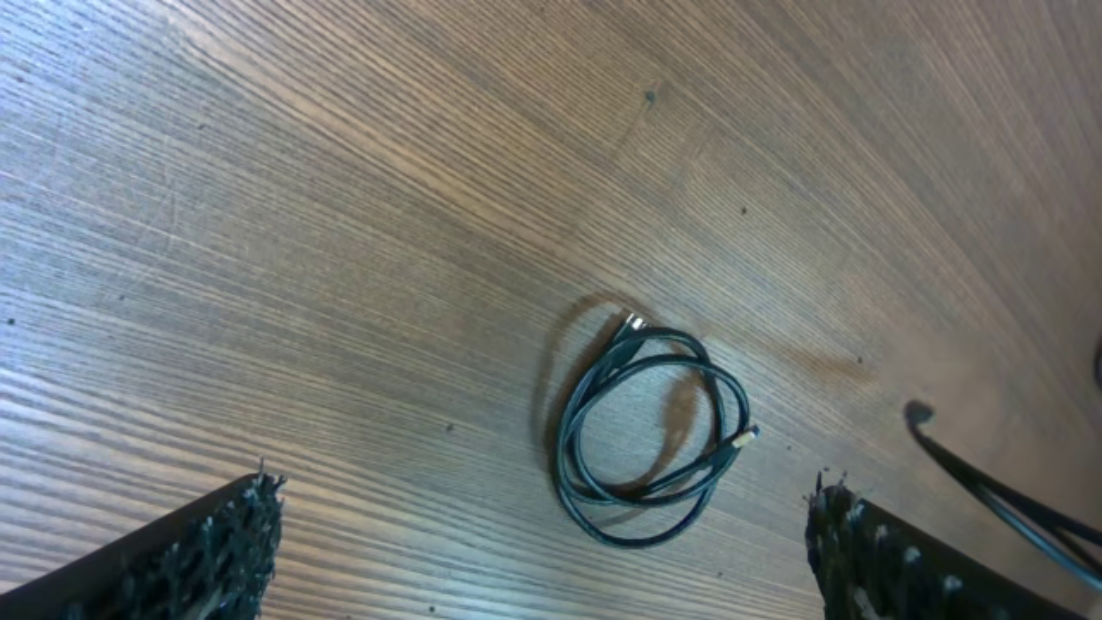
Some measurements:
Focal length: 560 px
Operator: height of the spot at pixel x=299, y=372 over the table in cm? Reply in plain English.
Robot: It's 0.0 cm up.
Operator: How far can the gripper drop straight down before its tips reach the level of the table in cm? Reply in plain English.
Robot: I'd estimate 15.9 cm.
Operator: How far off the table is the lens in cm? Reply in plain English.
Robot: The camera is at 23.1 cm.
